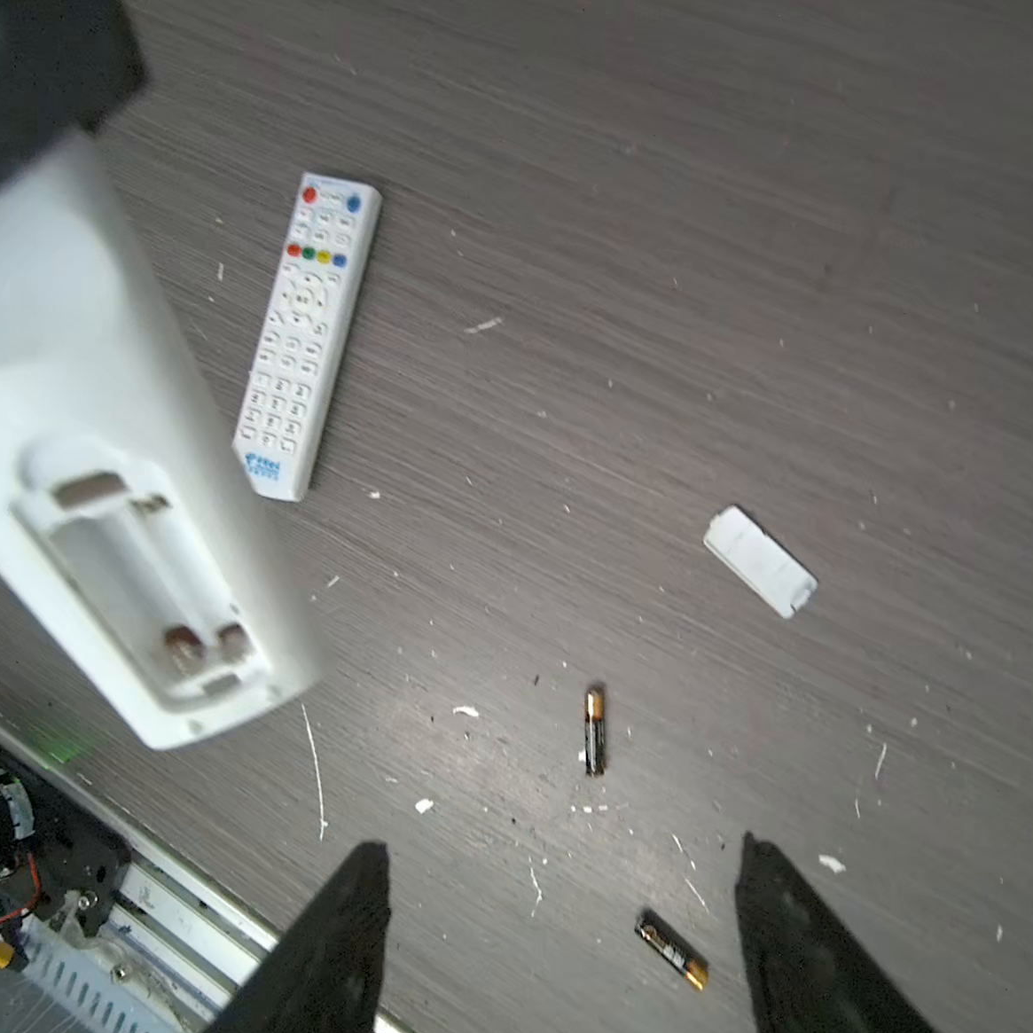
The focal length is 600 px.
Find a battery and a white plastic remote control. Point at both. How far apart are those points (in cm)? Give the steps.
Battery: pixel (655, 933), depth ≈ 32.5 cm
White plastic remote control: pixel (307, 323), depth ≈ 35.5 cm
Offset in the image plane ≈ 38.0 cm
Depth offset = 35.5 − 32.5 = 3.0 cm
Straight-line distance = √(offset in the image plane² + depth offset²) = √(38.0² + 3.0²) = 38.1 cm
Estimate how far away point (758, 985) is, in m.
0.09
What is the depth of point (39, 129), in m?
0.09
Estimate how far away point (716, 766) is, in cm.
32.5
